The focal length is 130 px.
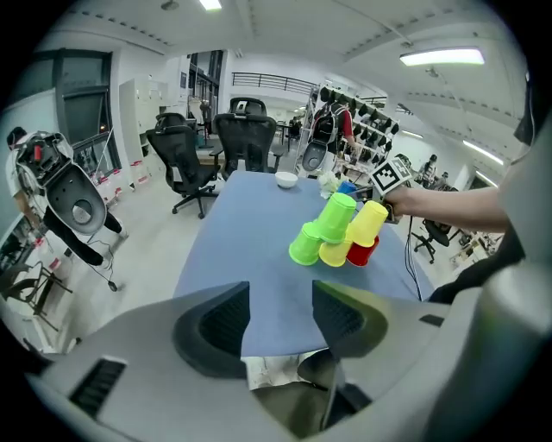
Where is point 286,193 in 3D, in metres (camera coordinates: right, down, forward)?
(0.030, -0.106, 0.528)

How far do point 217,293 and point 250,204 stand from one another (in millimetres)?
370

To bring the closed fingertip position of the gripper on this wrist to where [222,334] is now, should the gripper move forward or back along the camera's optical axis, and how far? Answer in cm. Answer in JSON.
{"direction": "back", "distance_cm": 4.0}

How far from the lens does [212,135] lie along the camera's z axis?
12.235ft

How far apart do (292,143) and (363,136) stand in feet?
6.883

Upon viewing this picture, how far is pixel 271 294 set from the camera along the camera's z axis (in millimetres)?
220

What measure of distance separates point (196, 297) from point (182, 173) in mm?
1365

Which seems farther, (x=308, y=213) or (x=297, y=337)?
(x=308, y=213)

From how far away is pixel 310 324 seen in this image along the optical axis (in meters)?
0.186

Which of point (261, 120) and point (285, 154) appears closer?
point (261, 120)

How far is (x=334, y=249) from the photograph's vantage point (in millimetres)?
269

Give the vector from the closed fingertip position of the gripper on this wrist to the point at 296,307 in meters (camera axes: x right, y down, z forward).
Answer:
(0.022, 0.106, 0.097)

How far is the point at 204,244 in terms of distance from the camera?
0.277 m

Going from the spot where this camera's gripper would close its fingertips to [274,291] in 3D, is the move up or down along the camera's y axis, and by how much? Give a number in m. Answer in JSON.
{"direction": "down", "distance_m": 0.082}

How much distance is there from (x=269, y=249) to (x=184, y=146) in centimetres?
114.0

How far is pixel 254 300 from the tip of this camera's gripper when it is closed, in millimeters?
143

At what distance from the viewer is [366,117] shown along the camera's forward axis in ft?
6.324

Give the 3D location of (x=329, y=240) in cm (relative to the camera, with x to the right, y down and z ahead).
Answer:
(9.6, 4.0, 23.7)

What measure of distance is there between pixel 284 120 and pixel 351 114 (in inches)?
94.35

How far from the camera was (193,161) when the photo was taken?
99.2 centimetres

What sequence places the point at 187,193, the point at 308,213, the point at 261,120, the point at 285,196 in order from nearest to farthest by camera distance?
the point at 308,213 → the point at 285,196 → the point at 261,120 → the point at 187,193

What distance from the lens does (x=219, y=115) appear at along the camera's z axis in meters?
0.796

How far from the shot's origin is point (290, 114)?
11.478ft

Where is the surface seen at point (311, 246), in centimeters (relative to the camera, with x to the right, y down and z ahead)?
(6.5, 5.5, 25.6)

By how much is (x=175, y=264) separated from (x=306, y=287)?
118.2cm

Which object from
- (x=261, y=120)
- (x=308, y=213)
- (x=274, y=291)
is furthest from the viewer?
(x=261, y=120)

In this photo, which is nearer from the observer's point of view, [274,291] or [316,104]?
[274,291]
